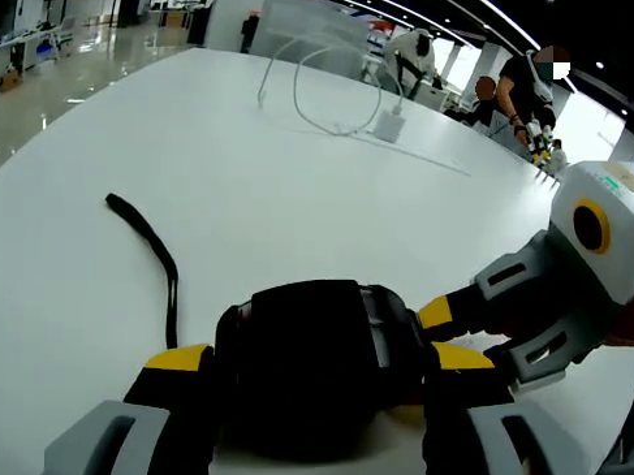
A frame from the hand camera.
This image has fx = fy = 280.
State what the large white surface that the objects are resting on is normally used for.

It is a table, normally used for putting things on or working at.

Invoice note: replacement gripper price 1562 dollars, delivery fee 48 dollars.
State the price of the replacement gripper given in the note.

1562 dollars

From the viewpoint of this shot, is the surface at (233, 150) under 200 mm away? Write 1 for yes and 0 for no.

0

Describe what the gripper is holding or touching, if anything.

The gripper is holding a bulky black object between its yellow-marked fingers.

For this image, determine the depth of the spot at (307, 341).

78 mm.

Does the camera see the surface at (422, 270) from a shorter distance than the surface at (479, 279)? Write 1 for yes and 0 for no.

0

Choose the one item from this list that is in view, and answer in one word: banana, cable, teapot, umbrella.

Cable

